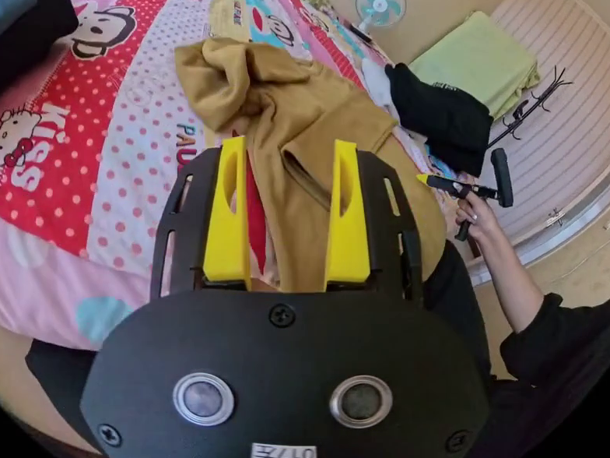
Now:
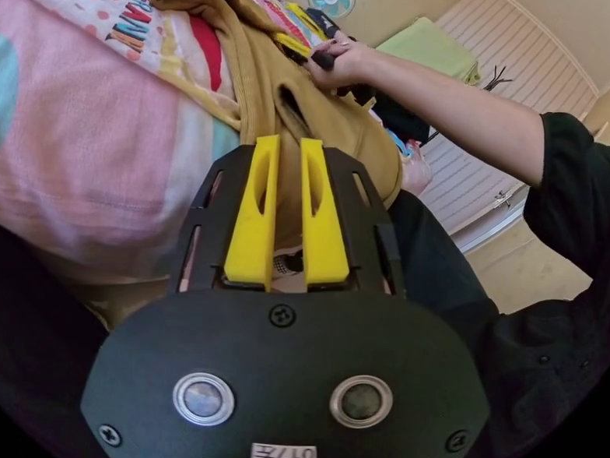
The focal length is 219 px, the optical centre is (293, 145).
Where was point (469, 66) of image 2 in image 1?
[527, 68]
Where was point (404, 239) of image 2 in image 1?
[431, 296]
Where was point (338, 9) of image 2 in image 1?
[390, 16]
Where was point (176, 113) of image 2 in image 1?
hidden
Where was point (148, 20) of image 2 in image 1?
hidden
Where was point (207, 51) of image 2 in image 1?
[257, 236]
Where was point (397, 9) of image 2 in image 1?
[450, 6]
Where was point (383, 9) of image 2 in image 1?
[435, 8]
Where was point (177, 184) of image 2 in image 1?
hidden
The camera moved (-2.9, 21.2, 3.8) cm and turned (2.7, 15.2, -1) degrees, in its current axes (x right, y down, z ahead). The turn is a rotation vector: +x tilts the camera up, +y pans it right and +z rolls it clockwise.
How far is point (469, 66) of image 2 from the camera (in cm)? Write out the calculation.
Same point in image 1: (527, 68)
Lens distortion: too large to triangulate
Depth ≈ 180.9 cm
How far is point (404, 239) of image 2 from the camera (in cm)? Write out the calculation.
Same point in image 1: (431, 296)
Lens distortion: too large to triangulate
Depth ≈ 47.3 cm
